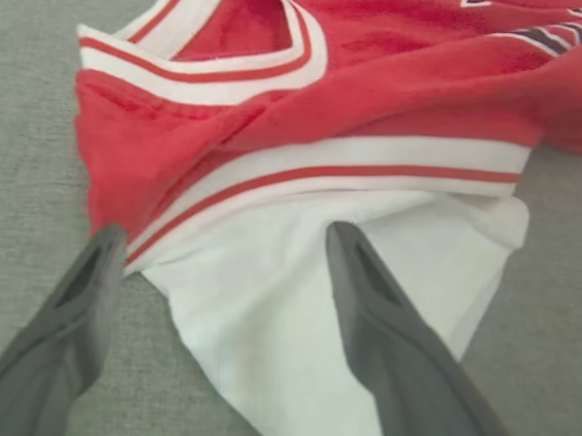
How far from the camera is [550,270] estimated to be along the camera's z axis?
0.20 meters

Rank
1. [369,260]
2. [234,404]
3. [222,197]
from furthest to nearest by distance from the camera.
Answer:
[222,197], [234,404], [369,260]

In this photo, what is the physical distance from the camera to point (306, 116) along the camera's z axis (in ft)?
0.52

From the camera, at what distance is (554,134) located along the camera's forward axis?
0.23m

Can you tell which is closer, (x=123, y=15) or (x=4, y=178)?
(x=4, y=178)

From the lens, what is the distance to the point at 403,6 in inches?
9.24

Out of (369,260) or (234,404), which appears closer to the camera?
(369,260)

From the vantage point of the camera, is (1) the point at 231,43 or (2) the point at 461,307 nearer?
(2) the point at 461,307

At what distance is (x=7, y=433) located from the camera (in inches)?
2.32

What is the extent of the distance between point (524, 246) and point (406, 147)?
0.07 metres

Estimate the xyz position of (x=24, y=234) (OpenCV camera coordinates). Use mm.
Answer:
(-87, 5, 152)

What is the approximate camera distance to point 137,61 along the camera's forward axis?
152mm

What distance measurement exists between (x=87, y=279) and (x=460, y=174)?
0.445 feet

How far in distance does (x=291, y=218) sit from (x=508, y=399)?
0.291 feet

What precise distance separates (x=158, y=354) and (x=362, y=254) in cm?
7.4

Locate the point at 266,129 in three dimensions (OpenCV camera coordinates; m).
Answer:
(-0.008, -0.028, 0.156)

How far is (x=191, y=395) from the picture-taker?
13.8 cm

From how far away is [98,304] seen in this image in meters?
0.08

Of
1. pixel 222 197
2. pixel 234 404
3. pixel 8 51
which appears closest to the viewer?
pixel 234 404

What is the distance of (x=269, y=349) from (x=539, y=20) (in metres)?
0.19

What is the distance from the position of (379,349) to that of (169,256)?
8.8 cm

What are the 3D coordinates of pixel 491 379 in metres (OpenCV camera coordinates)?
(0.063, 0.052, 0.166)

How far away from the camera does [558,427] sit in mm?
164
